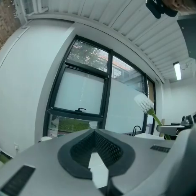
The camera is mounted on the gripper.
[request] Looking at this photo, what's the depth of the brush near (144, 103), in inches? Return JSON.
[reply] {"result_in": 9.3}
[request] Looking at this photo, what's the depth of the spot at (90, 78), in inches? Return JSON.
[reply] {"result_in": 52.3}
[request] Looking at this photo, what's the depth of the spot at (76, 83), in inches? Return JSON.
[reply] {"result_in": 46.5}
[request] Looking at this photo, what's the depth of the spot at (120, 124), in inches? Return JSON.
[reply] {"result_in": 64.1}
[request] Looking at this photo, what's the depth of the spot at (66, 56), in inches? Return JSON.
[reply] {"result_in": 41.5}
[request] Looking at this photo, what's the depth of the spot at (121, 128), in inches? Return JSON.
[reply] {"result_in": 64.3}
